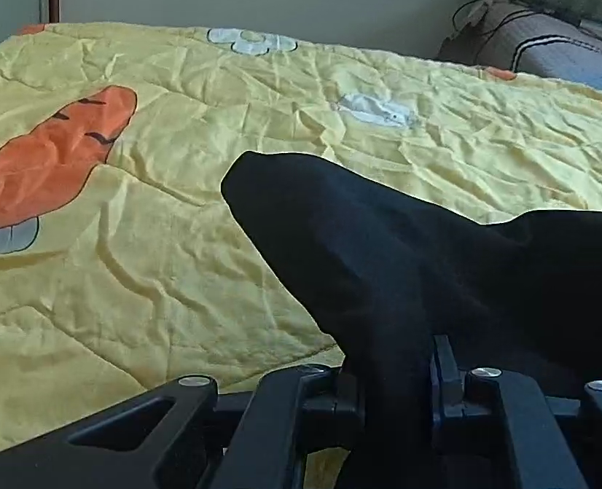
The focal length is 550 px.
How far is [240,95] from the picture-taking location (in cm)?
47.7

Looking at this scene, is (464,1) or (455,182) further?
(464,1)

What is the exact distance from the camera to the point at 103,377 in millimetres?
232

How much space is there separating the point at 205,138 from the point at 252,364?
0.211 m

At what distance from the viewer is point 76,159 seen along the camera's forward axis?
0.359m

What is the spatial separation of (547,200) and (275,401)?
36.6 centimetres

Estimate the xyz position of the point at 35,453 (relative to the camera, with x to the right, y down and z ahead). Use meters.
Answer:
(-0.041, 0.031, 0.071)

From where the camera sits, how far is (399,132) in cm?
45.9

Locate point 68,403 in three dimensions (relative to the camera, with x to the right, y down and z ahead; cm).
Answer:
(-10.5, 6.9, 21.8)

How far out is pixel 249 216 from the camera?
16.0cm

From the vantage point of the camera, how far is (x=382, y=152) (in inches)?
16.77

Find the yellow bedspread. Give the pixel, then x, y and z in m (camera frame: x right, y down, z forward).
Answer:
(116, 314), at (-0.094, 0.035, 0.262)

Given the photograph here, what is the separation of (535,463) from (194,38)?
60.7 centimetres

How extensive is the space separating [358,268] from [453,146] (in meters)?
0.347

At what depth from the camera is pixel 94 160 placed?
0.363m

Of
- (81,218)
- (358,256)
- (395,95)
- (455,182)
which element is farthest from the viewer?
(395,95)

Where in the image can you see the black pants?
[553,284]

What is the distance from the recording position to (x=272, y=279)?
11.68 inches

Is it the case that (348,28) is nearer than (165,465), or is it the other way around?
(165,465)
